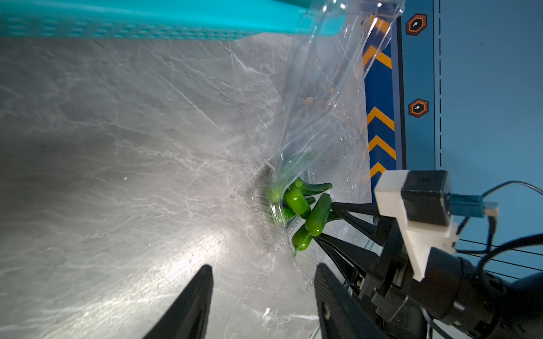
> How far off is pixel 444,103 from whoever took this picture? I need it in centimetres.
about 48.1 centimetres
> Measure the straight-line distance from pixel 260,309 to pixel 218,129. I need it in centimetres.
about 21.2 centimetres
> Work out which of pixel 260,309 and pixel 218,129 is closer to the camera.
pixel 218,129
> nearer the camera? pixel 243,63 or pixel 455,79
pixel 243,63
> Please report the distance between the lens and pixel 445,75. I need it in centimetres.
about 46.8 centimetres
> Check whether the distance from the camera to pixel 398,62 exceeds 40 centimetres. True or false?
true
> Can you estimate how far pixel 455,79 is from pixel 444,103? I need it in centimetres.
about 5.2 centimetres
